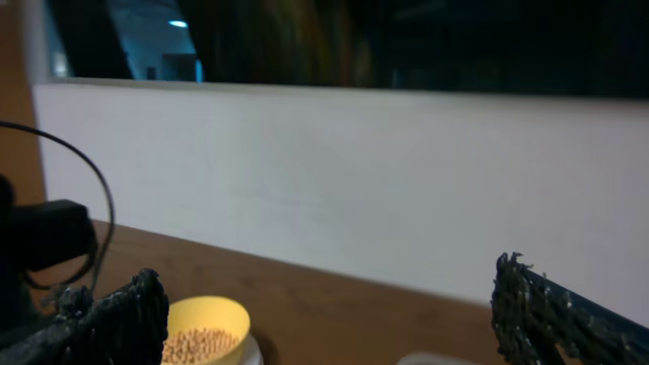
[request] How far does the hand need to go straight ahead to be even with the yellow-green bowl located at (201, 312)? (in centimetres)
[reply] about 25 cm
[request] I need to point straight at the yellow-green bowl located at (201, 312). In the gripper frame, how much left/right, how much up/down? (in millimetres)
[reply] left: 159 mm, down: 264 mm
